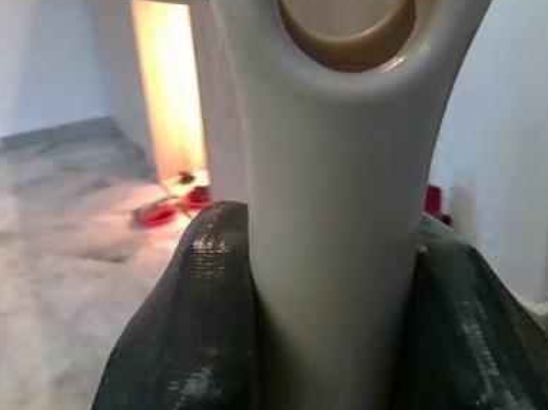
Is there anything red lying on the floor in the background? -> Yes, there are blurry red items on the floor near the bright opening.
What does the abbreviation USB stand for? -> Universal Serial Bus
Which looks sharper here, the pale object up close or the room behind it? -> The pale object up close looks sharper, while the room behind it is blurry.
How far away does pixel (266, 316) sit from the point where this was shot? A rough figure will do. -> 7 cm
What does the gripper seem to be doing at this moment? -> It seems to be holding or reaching for a pale, smooth handle-like object with a hole in it.
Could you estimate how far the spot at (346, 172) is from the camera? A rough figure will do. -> 6 cm
